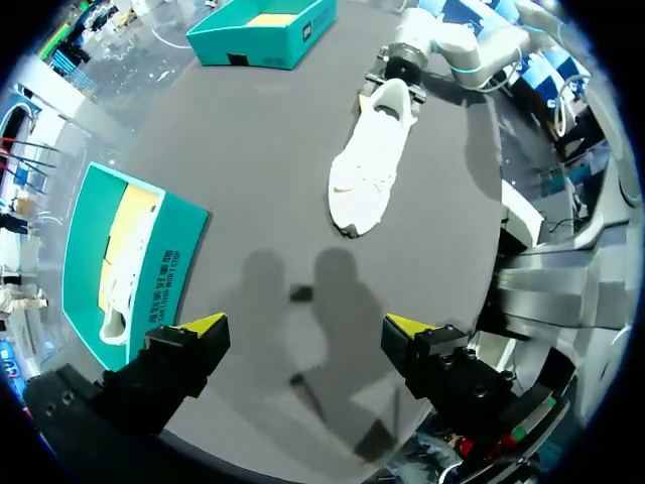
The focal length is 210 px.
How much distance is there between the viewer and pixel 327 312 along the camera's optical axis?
357 mm

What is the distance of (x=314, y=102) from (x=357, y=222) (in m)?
0.292

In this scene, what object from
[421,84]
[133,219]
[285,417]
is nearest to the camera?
[285,417]

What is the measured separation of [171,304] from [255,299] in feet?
0.554

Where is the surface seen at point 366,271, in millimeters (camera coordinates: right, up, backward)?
(92, -55, -364)

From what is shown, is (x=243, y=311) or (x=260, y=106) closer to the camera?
(x=243, y=311)

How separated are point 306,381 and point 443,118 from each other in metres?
0.670

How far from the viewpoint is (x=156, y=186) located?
37.7 cm

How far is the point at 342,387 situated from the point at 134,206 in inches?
23.71

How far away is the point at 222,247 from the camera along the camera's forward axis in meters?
0.366

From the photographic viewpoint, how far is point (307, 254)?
36.7cm

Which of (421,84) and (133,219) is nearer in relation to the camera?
(133,219)

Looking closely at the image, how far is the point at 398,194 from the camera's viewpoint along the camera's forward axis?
37.8 centimetres

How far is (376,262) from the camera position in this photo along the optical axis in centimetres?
36.6

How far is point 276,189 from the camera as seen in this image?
37.7 centimetres

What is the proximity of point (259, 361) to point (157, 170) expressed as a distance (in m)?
0.470

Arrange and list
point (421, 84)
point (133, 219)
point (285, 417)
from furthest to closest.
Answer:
point (421, 84)
point (133, 219)
point (285, 417)

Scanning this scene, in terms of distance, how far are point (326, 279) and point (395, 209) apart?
0.597ft

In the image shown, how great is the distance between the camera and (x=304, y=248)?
0.367m

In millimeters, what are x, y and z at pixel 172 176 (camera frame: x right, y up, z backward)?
(-308, 138, -379)

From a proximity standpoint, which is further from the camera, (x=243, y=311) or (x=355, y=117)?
(x=355, y=117)

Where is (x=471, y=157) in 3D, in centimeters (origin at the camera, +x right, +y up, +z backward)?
(38.4, 20.1, -38.8)

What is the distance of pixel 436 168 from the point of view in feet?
1.261
